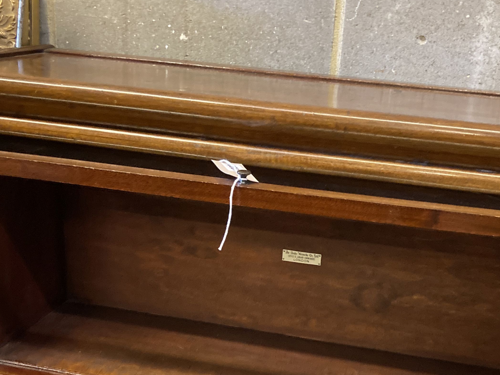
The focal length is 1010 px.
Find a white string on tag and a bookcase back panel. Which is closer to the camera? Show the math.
White string on tag: pixel (237, 181), depth ≈ 124.1 cm
Bookcase back panel: pixel (323, 280), depth ≈ 156.8 cm
Comparison: 124.1 < 156.8
Answer: white string on tag
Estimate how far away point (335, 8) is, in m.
1.561
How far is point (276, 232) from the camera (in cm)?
155.8
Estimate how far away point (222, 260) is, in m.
1.596
